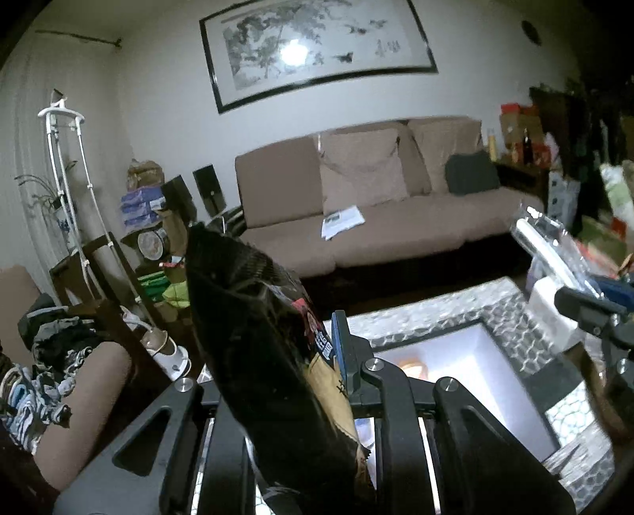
Q1. So is the white open box @ (476,380) further from the camera than 0.6 metres, would you say?
1: No
2: Yes
A1. 1

Q2. So is the surface at (288,79) further from the camera than 0.7 metres, would you say?
1: No
2: Yes
A2. 2

Q3. So is the black snack bag @ (262,341) further from the camera than 0.11 metres, would you say?
1: No
2: Yes
A3. 1

Q4. So is the patterned table @ (420,317) further from the camera than 0.3 metres, would you say?
1: Yes
2: No
A4. 1

Q5. So is the surface at (229,158) further from the camera than 0.8 metres, would you say?
1: Yes
2: No
A5. 1

Q6. So is the surface at (356,163) further from the camera than 0.88 metres, would you say?
1: Yes
2: No
A6. 1

